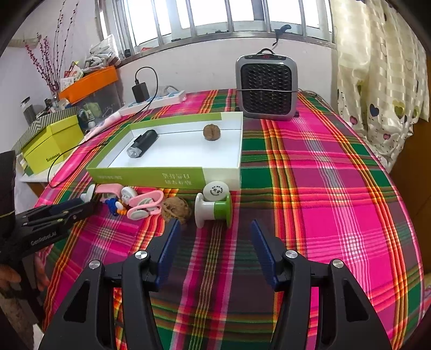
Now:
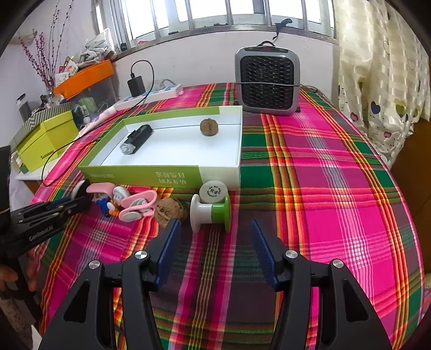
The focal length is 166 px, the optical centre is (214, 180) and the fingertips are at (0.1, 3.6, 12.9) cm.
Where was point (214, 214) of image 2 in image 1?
[216, 211]
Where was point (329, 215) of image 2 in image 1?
[325, 213]
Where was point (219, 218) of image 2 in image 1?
[221, 215]
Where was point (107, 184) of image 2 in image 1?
[115, 185]
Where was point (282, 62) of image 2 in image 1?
[281, 69]
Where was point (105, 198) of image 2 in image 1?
[114, 198]
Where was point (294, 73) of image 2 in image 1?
[292, 79]
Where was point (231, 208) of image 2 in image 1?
[232, 207]
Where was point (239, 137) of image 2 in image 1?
[239, 141]
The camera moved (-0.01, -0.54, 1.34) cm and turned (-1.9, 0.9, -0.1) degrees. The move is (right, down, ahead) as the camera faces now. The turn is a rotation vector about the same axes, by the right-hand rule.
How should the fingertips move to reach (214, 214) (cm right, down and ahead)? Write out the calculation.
Same point in image 1: (216, 211)
Lens distortion: small
Without the rotation = (216, 211) rotated by (1.9, -0.9, 0.1) degrees = (213, 205)
Parallax in y = 205 - 214 = -9 px, too small to triangulate
Depth by eye ~ 13.2 cm
Right of the camera = (x - centre x) * depth / focal length = (214 - 214) * 13.2 / 166 = 0.0 cm
Down from the camera = (y - centre y) * depth / focal length = (214 - 180) * 13.2 / 166 = 2.7 cm
From the fingertips = (right, down, depth) - fingertips = (0.0, 2.7, 13.2) - (0.1, 3.6, 12.9) = (-0.1, -0.9, 0.3) cm
Would closing now pinch that exact spot? maybe
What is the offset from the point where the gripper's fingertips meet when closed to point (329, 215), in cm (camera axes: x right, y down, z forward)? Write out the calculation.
Same point in image 1: (325, 213)
Lens distortion: too large to triangulate
Depth by eye ~ 13.5 cm
Right of the camera ~ 11.5 cm
Down from the camera ~ 3.5 cm
From the fingertips = (right, down, depth) - fingertips = (11.5, 3.5, 13.5) - (0.1, 3.6, 12.9) = (11.4, -0.1, 0.6) cm
Would closing now pinch that exact spot? no
